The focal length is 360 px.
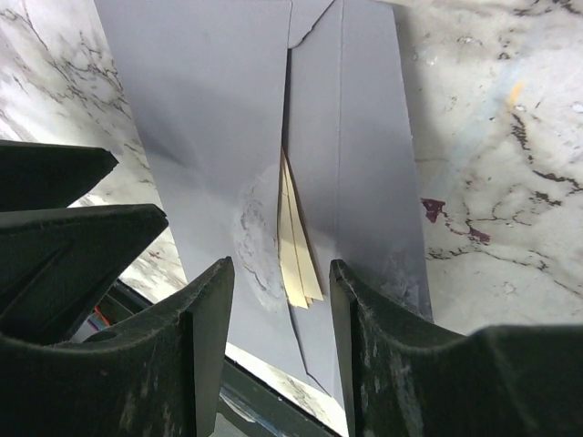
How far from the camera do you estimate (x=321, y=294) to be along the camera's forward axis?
173 millimetres

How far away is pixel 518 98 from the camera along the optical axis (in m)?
0.09

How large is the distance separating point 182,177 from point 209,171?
2.3cm

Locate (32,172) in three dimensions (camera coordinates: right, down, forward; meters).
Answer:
(-0.128, -0.024, 0.172)

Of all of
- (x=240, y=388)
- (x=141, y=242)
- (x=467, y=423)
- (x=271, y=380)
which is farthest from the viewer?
(x=240, y=388)

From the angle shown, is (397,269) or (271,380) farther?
(271,380)

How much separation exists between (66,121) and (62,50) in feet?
0.17

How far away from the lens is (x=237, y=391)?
1.041ft

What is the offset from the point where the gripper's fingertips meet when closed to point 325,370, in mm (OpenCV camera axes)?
(25, 71, 67)

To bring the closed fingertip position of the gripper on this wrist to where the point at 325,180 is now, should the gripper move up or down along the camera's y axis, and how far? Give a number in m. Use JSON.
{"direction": "up", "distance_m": 0.035}

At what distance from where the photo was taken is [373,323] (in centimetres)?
8.1

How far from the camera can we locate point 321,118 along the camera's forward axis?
0.12 meters

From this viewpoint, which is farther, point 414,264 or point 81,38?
point 81,38

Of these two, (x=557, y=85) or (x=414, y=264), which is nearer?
(x=557, y=85)

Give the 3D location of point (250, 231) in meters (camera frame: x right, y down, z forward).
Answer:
(-0.021, 0.005, 0.175)

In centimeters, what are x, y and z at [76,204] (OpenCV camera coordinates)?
(-16.9, -1.3, 27.4)

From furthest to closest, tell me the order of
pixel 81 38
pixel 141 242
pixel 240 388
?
1. pixel 240 388
2. pixel 81 38
3. pixel 141 242

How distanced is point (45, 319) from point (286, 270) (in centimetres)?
10.0

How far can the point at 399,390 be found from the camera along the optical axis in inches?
2.10

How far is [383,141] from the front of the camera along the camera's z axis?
114 millimetres

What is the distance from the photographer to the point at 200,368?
0.323 ft

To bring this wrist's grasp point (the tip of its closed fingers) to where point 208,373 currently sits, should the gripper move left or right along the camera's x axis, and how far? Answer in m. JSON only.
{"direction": "left", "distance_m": 0.020}

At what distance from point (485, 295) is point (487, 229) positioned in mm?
29

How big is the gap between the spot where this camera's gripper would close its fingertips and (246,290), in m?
0.07

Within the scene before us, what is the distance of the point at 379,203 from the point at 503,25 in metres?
0.06

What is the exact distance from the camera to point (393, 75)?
4.03 inches
